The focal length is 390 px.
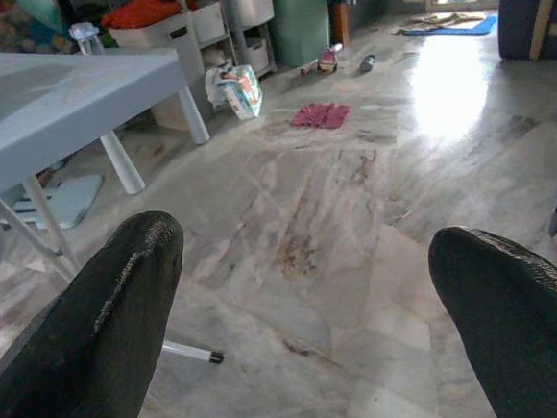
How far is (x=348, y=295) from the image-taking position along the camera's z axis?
3.426 ft

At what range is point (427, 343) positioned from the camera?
2.959ft

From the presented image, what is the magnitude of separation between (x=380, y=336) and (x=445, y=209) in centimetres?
50.8

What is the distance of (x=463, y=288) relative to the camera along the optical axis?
8.7cm

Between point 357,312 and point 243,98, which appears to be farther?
point 243,98

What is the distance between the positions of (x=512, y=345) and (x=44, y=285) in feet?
4.928

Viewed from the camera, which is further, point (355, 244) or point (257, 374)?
point (355, 244)

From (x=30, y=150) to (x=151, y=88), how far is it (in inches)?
6.89

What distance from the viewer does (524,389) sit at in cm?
6.7

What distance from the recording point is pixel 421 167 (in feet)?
4.636

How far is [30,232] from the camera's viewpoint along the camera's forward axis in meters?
0.827

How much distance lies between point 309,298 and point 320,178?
0.557 m

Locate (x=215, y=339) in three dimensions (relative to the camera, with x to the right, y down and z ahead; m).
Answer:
(-0.161, 0.337, 1.011)

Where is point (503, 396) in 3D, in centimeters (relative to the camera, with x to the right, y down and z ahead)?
(4.3, 3.6, 7.3)

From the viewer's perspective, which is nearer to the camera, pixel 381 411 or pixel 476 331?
pixel 476 331

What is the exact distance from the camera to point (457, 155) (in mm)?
1434

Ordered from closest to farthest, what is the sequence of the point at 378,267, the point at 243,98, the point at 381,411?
the point at 381,411, the point at 378,267, the point at 243,98

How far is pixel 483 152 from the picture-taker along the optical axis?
1.415m

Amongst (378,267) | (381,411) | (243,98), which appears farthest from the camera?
(243,98)

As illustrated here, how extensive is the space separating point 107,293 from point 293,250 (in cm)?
115.0

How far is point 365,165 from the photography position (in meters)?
1.487

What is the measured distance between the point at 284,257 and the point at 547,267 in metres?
1.129

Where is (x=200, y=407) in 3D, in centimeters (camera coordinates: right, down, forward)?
(-17.7, 45.2, 88.7)
